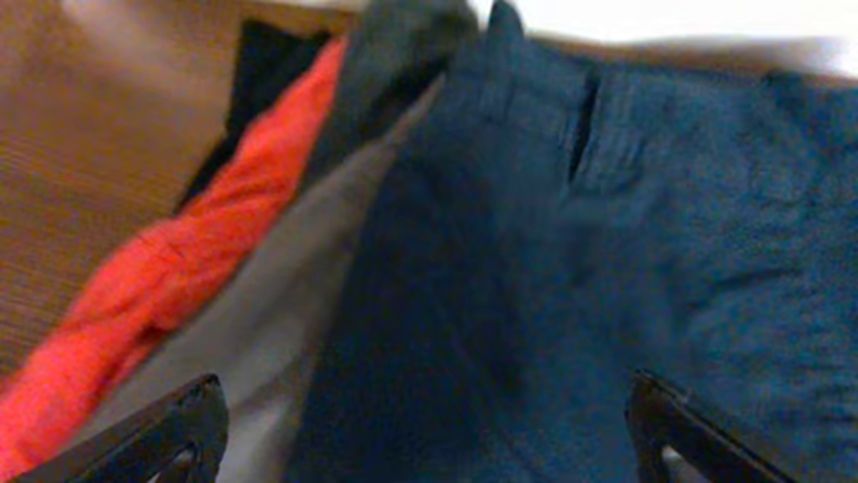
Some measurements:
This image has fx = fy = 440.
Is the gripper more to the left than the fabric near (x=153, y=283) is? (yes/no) No.
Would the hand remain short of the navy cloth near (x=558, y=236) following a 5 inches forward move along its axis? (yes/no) No.
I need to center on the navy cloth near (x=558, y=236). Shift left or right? Right.
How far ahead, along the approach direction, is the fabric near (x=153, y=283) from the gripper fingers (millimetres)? 71 millimetres.
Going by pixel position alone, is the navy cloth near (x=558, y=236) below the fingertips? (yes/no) No.
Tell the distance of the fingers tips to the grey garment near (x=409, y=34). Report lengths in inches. 6.0 inches.
